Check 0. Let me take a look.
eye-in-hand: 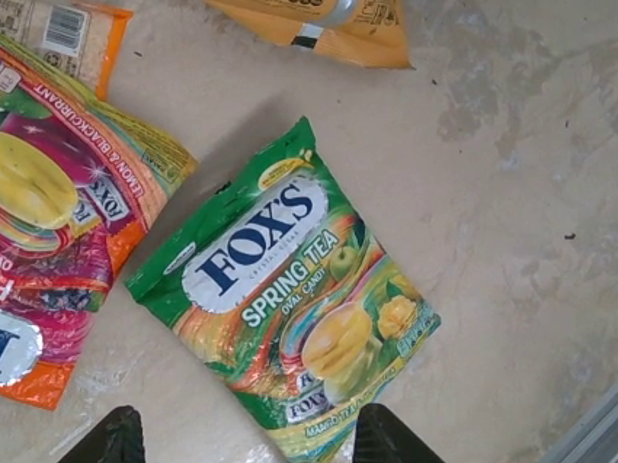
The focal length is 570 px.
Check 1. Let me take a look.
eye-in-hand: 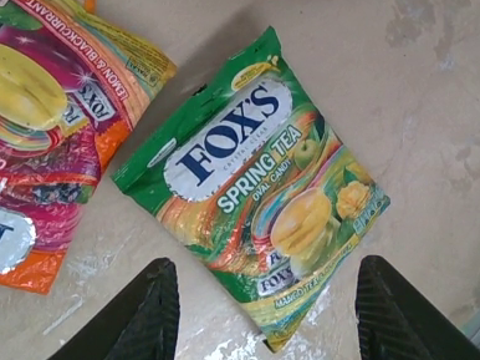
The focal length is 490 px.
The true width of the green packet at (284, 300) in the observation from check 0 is 14.7 cm.
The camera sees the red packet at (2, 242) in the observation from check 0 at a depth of 24.9 cm.
